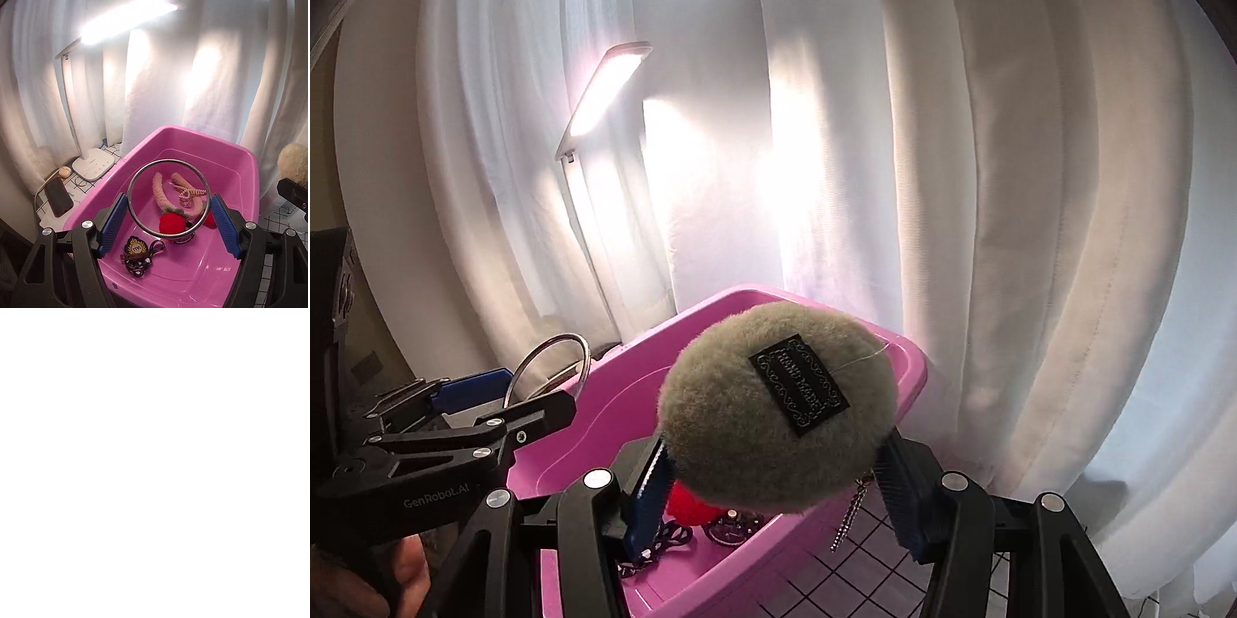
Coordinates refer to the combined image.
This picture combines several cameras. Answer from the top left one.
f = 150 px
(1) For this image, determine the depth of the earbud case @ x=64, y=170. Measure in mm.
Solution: 481 mm.
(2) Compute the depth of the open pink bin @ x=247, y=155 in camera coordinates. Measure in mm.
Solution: 296 mm.
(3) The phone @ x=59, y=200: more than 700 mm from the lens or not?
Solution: Nope.
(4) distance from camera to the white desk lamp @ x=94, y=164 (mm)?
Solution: 512 mm.
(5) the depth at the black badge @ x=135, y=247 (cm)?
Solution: 29.7 cm.
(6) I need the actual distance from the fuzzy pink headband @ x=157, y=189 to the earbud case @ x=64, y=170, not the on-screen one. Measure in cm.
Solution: 36.5 cm.
